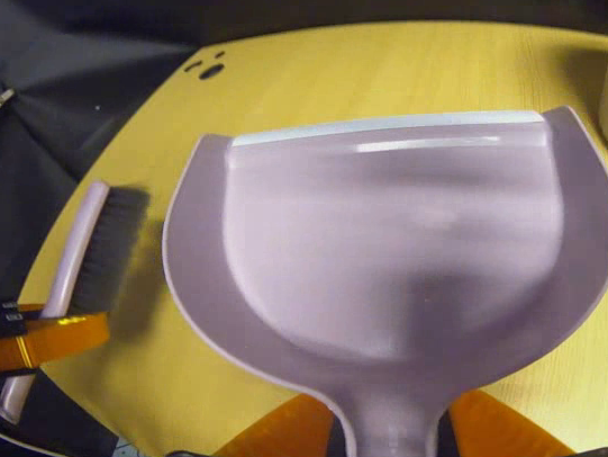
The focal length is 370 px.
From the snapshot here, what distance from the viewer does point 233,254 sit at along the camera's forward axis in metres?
0.201

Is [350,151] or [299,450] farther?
[350,151]

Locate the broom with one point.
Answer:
(88, 241)

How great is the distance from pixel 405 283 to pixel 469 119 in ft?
0.340

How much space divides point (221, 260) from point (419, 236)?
10.7 centimetres

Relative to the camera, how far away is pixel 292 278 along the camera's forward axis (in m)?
0.189

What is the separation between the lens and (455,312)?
15.5 cm

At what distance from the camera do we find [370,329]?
166 millimetres

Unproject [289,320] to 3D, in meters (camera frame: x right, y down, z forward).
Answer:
(-0.009, 0.052, 0.178)

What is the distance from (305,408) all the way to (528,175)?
0.543ft

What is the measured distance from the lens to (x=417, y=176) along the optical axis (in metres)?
0.181

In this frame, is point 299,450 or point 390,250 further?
point 390,250

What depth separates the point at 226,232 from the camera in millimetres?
206

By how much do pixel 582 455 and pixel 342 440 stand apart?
0.235 ft

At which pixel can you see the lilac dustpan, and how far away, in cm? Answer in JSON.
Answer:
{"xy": [400, 247], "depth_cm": 17.8}

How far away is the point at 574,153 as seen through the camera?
0.141 meters

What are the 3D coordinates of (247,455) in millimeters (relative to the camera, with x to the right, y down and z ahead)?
(-22, 76, 88)

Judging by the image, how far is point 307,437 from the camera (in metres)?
0.098
